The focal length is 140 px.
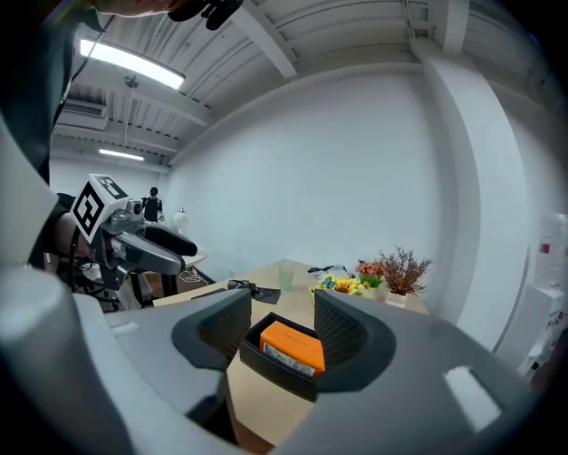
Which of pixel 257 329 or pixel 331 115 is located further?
pixel 331 115

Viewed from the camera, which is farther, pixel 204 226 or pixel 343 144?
pixel 204 226

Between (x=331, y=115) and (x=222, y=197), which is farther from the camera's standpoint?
(x=222, y=197)

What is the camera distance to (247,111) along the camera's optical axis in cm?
150.5

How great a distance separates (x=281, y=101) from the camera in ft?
4.01

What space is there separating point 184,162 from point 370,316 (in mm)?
3886

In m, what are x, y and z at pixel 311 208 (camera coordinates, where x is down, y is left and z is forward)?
(-0.163, -0.228, 1.120)

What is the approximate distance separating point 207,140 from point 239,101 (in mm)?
960

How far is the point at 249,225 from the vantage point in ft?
4.95

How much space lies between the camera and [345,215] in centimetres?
97.3

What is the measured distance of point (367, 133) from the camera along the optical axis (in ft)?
2.77

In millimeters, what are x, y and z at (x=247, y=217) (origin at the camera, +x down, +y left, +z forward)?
(-107, 413, 1519)

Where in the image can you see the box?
(272,367)

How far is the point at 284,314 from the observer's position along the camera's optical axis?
489 mm

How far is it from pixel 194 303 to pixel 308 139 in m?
1.37

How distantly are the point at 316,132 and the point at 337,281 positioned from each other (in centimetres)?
121.7

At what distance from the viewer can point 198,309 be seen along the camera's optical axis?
0.199 ft

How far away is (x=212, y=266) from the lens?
6.525 feet
